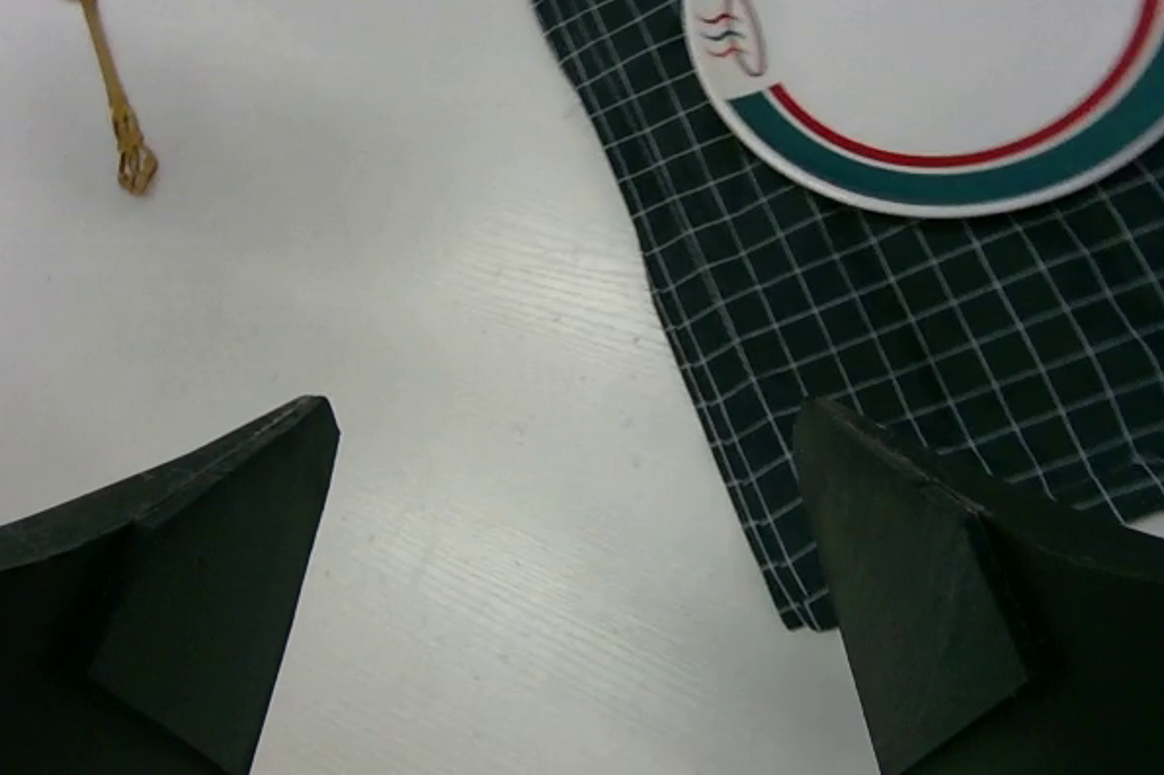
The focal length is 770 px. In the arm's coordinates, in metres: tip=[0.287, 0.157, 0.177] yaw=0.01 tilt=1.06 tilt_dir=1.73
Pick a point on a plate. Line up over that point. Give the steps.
Plate: at (938, 28)
Where the gripper would land: (678, 430)
Offset right in the image ≈ 0.113 m
Offset up in the image ≈ 0.160 m
Image right, in the arm's axes = (cos(yaw), sin(yaw)) = (cos(0.01), sin(0.01)) = (1.000, 0.010)
Image up, in the arm's axes = (-sin(yaw), cos(yaw)) = (-0.010, 1.000)
Move = offset right × image right + offset up × image up = 0.113 × (1.000, 0.010) + 0.160 × (-0.010, 1.000) = (0.111, 0.161) m
Target = tip + move = (0.287, 0.157) + (0.111, 0.161) = (0.398, 0.318) m
Length of the move = √(0.111² + 0.161²) = 0.196 m
Lined up to begin with (within 0.02 m)? 0.196 ≥ 0.02, so no
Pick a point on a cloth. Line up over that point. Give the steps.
Cloth: at (1020, 340)
Where the gripper would land: (678, 430)
Offset right in the image ≈ 0.129 m
Offset up in the image ≈ 0.031 m
Image right, in the arm's axes = (cos(yaw), sin(yaw)) = (cos(0.01), sin(0.01)) = (1.000, 0.010)
Image up, in the arm's axes = (-sin(yaw), cos(yaw)) = (-0.010, 1.000)
Move = offset right × image right + offset up × image up = 0.129 × (1.000, 0.010) + 0.031 × (-0.010, 1.000) = (0.129, 0.032) m
Target = tip + move = (0.287, 0.157) + (0.129, 0.032) = (0.416, 0.189) m
Length of the move = √(0.129² + 0.032²) = 0.133 m
Lined up to begin with (within 0.02 m)? 0.133 ≥ 0.02, so no
